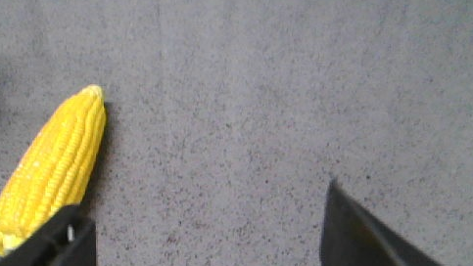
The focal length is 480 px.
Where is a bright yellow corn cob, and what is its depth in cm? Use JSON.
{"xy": [48, 180], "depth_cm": 32.5}
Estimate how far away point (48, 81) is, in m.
0.495
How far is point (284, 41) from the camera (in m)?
0.568
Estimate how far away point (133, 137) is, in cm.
42.9
